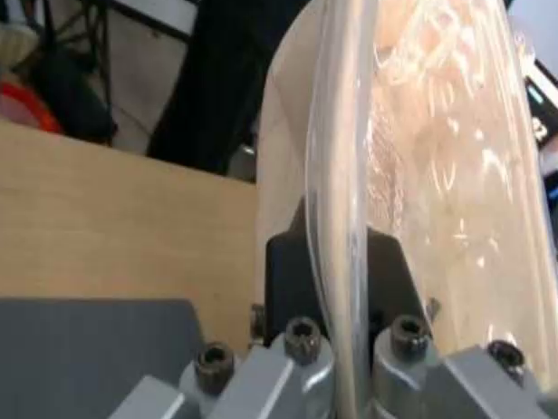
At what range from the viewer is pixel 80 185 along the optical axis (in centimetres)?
63.5

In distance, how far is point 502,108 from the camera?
0.600ft

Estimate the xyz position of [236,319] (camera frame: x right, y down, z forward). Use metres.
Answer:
(-0.063, 0.122, 0.655)

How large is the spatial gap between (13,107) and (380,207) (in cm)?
129.9

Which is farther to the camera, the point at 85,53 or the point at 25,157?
the point at 85,53

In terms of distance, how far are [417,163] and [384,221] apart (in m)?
0.03

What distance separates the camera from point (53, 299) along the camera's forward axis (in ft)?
1.67

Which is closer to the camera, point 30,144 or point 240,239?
point 30,144

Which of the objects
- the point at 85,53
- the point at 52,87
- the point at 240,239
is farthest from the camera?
the point at 85,53

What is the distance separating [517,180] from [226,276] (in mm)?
554

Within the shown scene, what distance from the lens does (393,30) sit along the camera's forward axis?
0.18 meters

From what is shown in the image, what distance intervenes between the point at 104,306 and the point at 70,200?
140 mm

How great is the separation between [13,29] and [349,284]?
80.18 inches

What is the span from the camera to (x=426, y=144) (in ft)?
0.60

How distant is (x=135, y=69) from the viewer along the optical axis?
2425mm

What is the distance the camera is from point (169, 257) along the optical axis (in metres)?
0.65

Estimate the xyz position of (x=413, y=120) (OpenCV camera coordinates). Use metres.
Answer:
(0.056, -0.028, 0.184)

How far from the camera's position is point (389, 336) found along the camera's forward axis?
0.10 m

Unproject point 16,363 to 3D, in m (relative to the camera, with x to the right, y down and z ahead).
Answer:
(-0.266, 0.117, 0.446)

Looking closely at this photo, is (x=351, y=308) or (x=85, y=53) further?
(x=85, y=53)

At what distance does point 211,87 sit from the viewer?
3.786 feet

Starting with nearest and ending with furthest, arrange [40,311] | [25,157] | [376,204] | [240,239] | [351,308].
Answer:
[351,308]
[376,204]
[40,311]
[25,157]
[240,239]

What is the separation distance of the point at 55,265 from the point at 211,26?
730 mm
